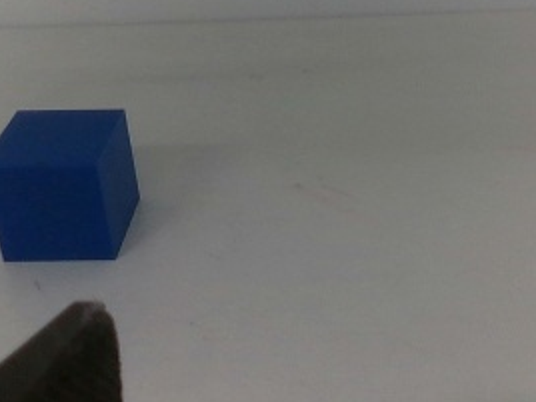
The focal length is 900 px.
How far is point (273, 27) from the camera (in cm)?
63.4
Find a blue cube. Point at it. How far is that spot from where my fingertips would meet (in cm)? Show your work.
Where the fingertips would meet: at (366, 361), depth ≈ 11.9 cm
Blue cube: at (61, 187), depth ≈ 39.1 cm
Ahead = object depth - fingertip depth = 39.1 - 11.9 = 27.2 cm
Right of the fingertips ≈ -11.7 cm
Down from the fingertips ≈ -0.3 cm
Straight-line distance = sqrt(ahead^2 + right^2 + down^2) = sqrt(27.2^2 + (-11.7)^2 + (-0.3)^2) = 29.6 cm
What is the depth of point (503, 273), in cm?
39.4
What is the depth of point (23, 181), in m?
0.39
